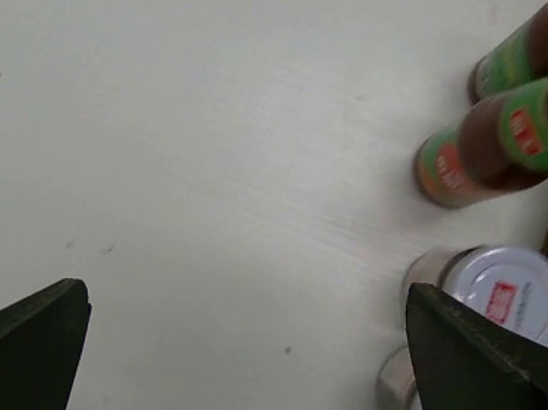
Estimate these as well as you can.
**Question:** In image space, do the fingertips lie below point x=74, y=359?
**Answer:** No.

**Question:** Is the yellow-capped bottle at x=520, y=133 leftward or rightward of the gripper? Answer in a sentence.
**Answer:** Measured against the claw, the yellow-capped bottle at x=520, y=133 lies right.

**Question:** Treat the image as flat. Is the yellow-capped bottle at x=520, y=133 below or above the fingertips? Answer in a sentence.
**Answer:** In the image, the yellow-capped bottle at x=520, y=133 is above the fingertips.

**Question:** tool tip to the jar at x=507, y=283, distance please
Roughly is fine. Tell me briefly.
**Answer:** The jar at x=507, y=283 sits 0.19 metres from the gripper's fingertips.

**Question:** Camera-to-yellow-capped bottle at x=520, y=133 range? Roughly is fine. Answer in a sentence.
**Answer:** The camera depth at the yellow-capped bottle at x=520, y=133 is 0.25 metres.

